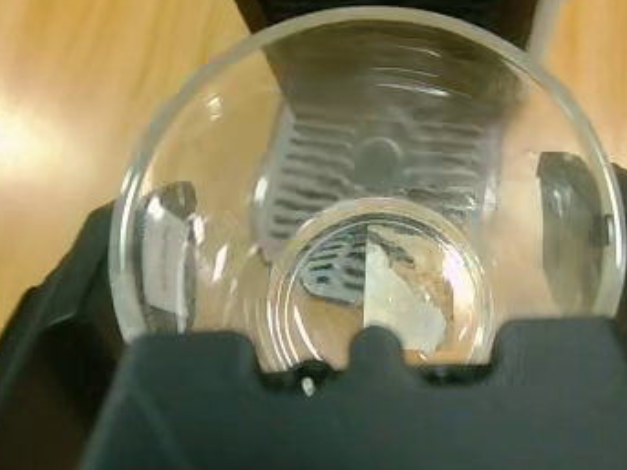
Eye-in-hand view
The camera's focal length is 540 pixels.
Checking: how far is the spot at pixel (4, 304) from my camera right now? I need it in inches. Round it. 9 in.
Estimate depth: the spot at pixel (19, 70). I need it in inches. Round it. 11 in.
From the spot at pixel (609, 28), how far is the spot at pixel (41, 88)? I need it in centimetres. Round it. 26 cm.
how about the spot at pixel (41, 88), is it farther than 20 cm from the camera Yes.
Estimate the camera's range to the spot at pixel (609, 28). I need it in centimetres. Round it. 22 cm.
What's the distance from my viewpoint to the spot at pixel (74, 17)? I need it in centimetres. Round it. 28 cm.
